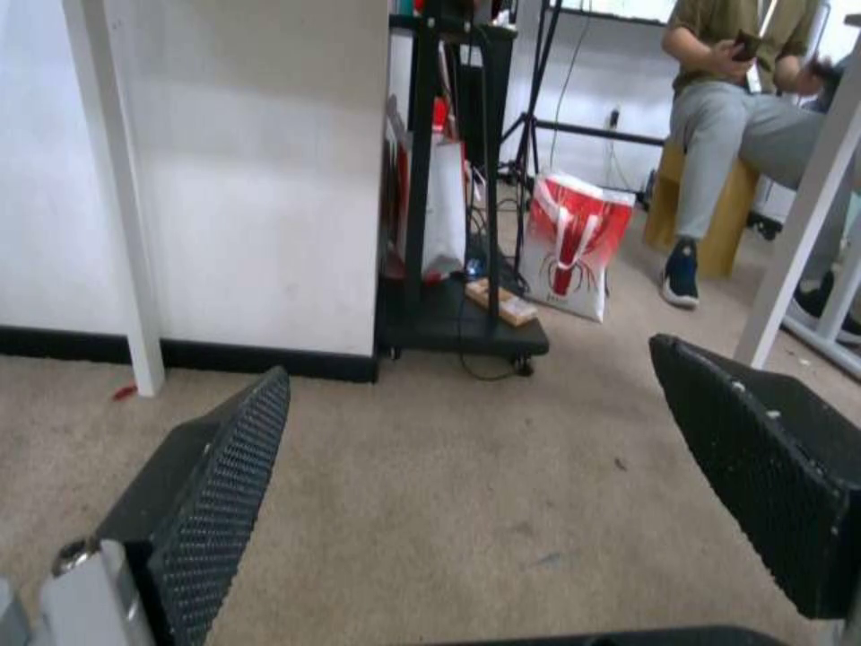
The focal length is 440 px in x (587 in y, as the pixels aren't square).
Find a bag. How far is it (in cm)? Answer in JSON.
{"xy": [578, 218], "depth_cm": 127.9}
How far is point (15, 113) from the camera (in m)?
0.727
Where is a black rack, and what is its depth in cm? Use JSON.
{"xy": [420, 317], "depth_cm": 104.6}
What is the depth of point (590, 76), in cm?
269.2
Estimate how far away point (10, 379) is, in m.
0.809
